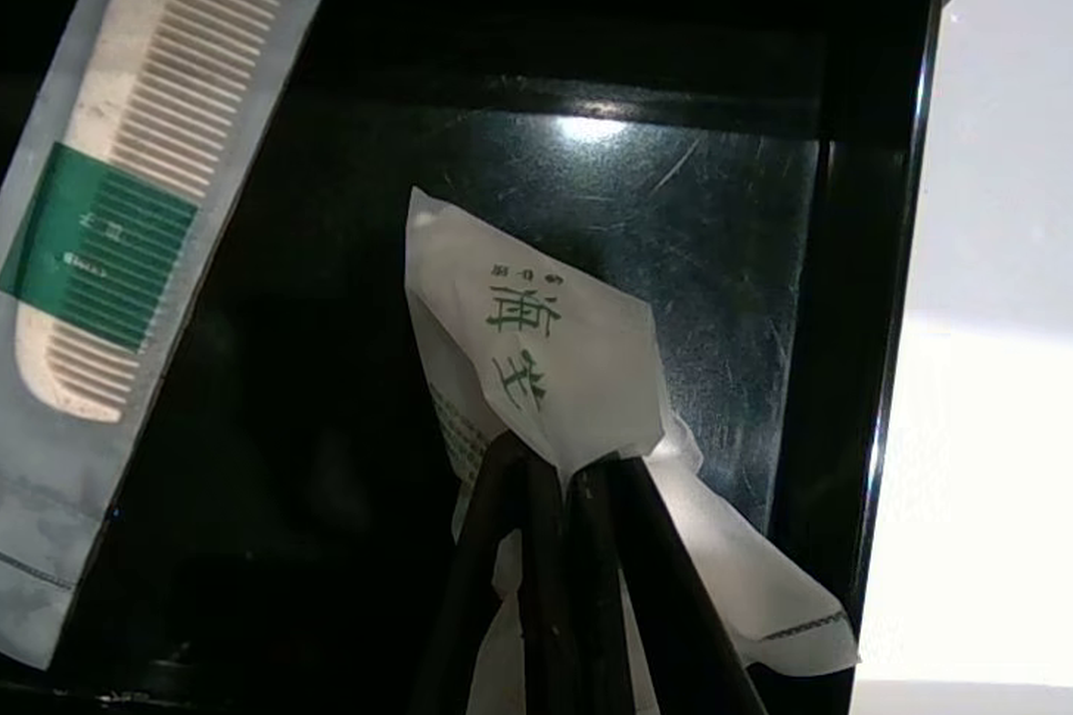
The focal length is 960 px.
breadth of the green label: 2.8 centimeters.
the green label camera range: 17.0 centimeters.
